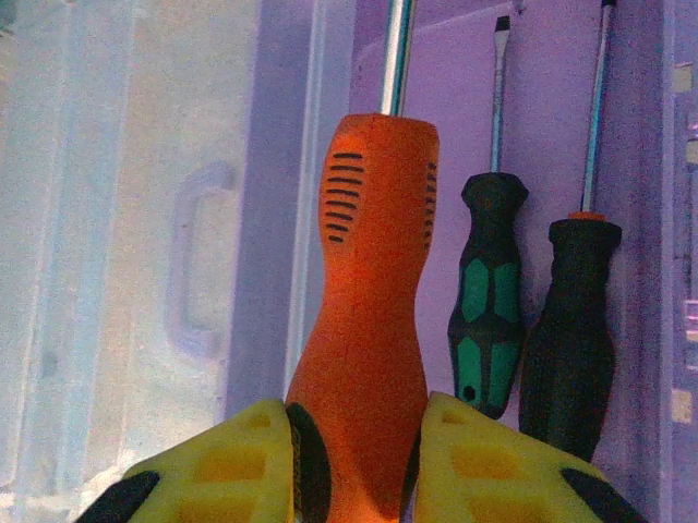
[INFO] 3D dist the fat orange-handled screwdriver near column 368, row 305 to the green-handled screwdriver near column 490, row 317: 10 cm
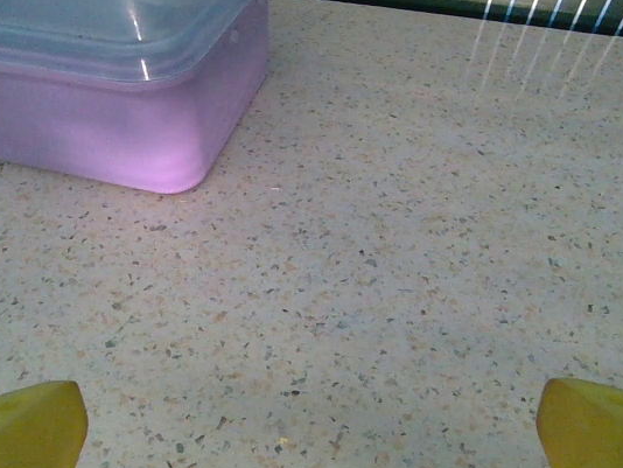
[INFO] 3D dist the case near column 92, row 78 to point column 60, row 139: 5 cm
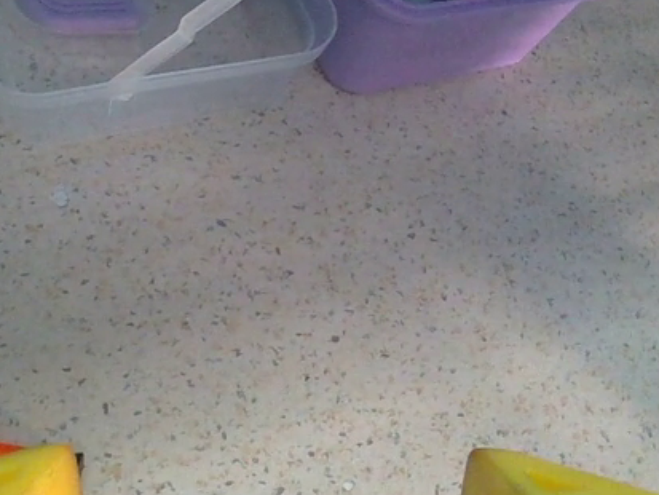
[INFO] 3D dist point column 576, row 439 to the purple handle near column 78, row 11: 32 cm
